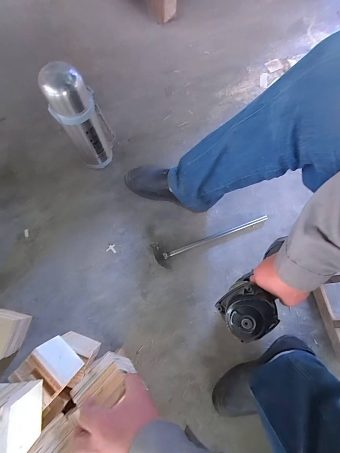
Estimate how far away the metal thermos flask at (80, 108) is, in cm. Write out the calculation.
Edges: (45, 65), (111, 161)
Physical span across the view ≈ 31.3 cm
Span in the image = √((111 − 45)² + (161 − 65)²) = 116 px
Focal length ≈ 220 px
Depth = focal length × physical span / span in the image = 220 × 31.3 / 116 = 59.4 cm
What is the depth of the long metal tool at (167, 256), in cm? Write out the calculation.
Edges: (150, 247), (267, 218)
Physical span across the view ≈ 36.3 cm
Span in the image = √((267 − 150)² + (247 − 218)²) = 121 px
Depth = focal length × physical span / span in the image = 220 × 36.3 / 121 = 66.0 cm
